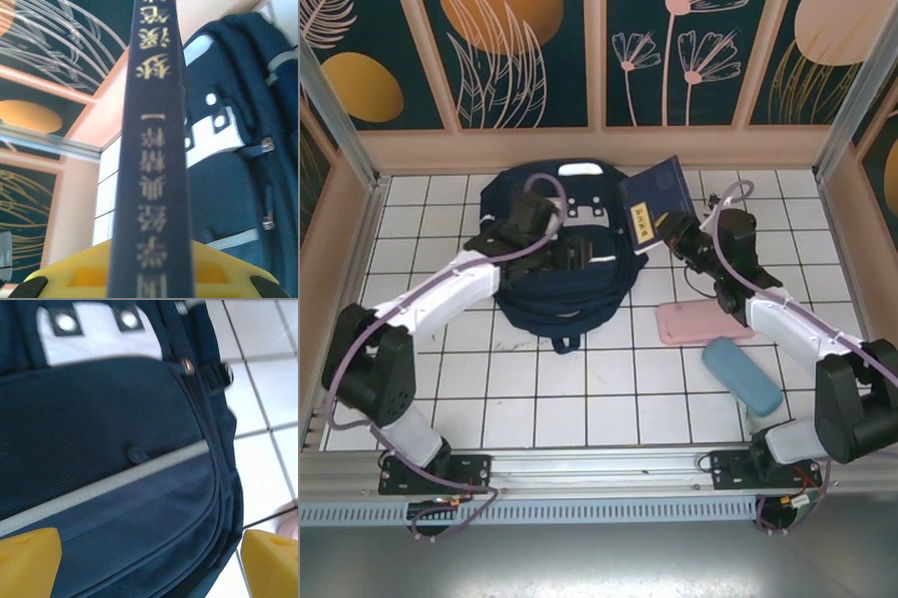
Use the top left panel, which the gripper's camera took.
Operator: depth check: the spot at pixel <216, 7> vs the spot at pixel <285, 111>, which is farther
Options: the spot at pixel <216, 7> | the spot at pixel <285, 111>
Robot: the spot at pixel <216, 7>
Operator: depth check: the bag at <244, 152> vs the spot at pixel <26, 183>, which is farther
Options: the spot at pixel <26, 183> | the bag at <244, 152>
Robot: the spot at pixel <26, 183>
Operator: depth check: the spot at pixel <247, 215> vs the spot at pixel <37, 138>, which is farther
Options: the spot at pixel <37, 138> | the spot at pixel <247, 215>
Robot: the spot at pixel <37, 138>
